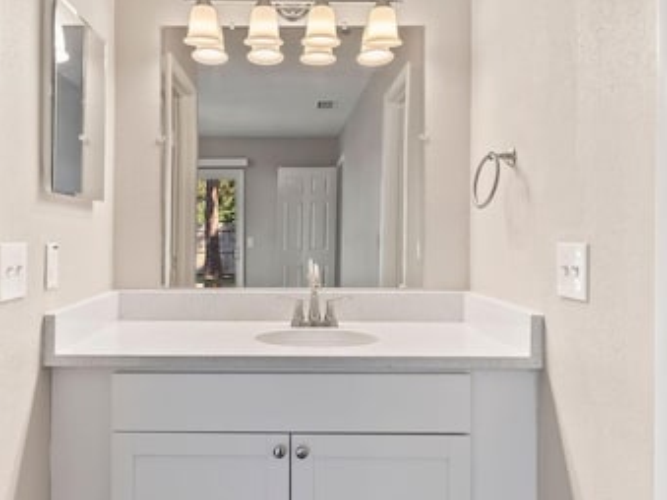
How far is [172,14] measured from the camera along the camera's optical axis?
2328mm

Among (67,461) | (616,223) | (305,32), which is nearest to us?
(616,223)

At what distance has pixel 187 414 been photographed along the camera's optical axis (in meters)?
1.67

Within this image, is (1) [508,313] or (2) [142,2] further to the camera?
(2) [142,2]

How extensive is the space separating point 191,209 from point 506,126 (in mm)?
996

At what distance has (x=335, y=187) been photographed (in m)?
2.39

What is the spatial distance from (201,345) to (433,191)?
3.18ft

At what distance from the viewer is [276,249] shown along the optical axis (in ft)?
7.83

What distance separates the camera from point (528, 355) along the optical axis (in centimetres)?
172

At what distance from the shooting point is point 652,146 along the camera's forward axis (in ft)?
3.91

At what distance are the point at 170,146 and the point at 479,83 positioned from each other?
983 millimetres

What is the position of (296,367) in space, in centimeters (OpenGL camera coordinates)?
(-9, -26, -167)

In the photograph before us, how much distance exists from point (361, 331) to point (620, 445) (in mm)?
967

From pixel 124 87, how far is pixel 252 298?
0.79m

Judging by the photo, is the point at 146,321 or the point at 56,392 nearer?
the point at 56,392

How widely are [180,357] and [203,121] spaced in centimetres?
96

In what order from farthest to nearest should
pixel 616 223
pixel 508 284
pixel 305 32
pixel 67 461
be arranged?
pixel 305 32
pixel 508 284
pixel 67 461
pixel 616 223

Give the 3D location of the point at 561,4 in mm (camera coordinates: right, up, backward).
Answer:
(481, 520, -1604)

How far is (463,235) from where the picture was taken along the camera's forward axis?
2.40m

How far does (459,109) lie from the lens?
94.3 inches

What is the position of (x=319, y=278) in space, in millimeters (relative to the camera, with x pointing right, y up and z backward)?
(-47, -90, -2357)

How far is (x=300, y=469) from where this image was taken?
167cm
